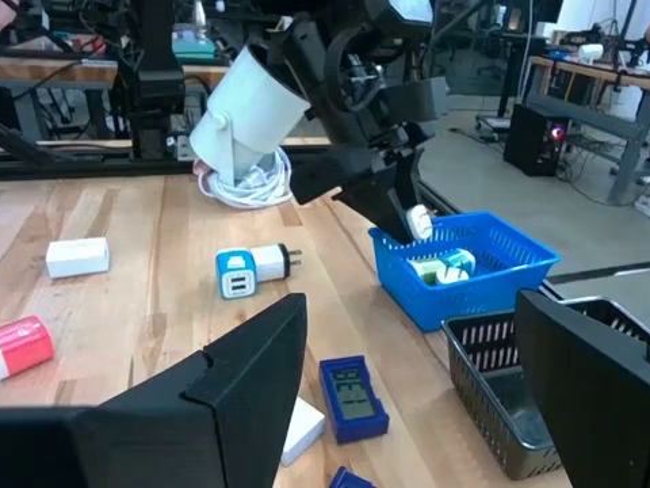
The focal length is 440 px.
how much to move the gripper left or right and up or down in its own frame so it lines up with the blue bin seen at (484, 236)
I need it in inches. right 4.2, down 4.3
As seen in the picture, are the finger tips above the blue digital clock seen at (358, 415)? yes
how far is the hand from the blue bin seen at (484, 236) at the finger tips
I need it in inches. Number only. 15.6
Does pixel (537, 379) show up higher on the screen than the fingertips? no
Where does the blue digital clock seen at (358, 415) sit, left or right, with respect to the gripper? left
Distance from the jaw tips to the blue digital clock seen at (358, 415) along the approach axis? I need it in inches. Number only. 5.5
